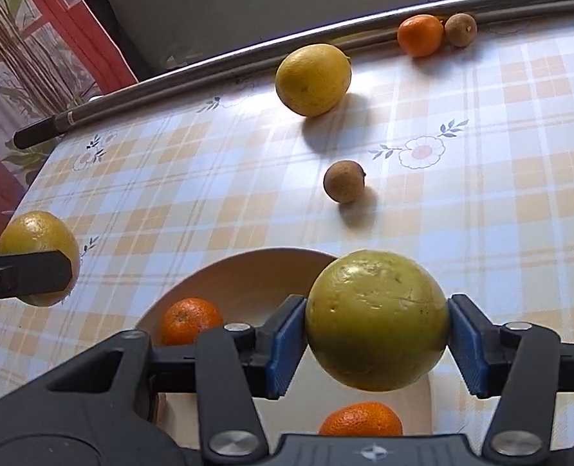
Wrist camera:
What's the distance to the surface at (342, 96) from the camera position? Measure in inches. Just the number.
14.4

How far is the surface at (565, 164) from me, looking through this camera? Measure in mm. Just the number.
247

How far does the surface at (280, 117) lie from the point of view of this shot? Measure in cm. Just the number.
40.5

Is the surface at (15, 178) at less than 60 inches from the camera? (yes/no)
yes

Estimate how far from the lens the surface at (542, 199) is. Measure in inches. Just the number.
9.5

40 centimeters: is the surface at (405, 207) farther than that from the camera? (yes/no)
no

